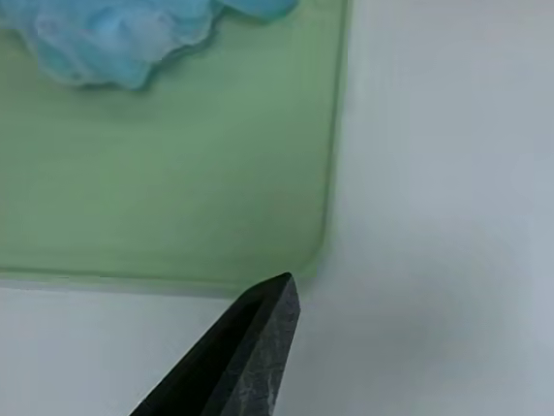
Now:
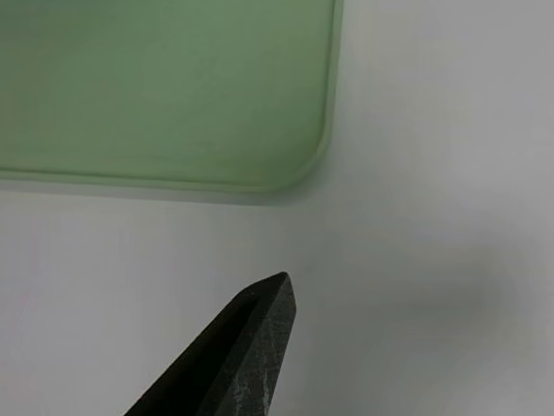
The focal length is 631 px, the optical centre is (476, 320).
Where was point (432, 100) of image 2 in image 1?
[416, 205]
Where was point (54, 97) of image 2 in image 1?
[83, 197]
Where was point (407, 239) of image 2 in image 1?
[393, 324]
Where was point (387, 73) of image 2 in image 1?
[378, 181]
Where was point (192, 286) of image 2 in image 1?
hidden
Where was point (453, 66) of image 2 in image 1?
[435, 176]
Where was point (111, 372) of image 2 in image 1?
out of view
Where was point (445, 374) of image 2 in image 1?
out of view
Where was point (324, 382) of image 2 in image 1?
out of view
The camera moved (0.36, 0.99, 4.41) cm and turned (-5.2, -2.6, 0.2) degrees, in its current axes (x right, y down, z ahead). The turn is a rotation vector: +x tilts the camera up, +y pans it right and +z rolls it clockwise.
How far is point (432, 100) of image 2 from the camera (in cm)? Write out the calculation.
Same point in image 1: (416, 205)
Lens distortion: small
Without the rotation = (416, 205) rotated by (5.2, 2.6, -0.2) degrees = (443, 145)
Shift in y = 145 − 100 = 45 px
Pixels from centre = 145 − 320 = -175 px
Depth = (focal length × move down − pixels from centre × move ahead) / shift = (631 × 0.99 − (-175) × 4.41) / 45 = (624.69 − (-771.75)) / 45 = 1396.44 / 45 = 31.0 cm
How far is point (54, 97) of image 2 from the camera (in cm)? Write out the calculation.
Same point in image 1: (83, 197)
Lens distortion: too large to triangulate
Depth ≈ 30.4 cm
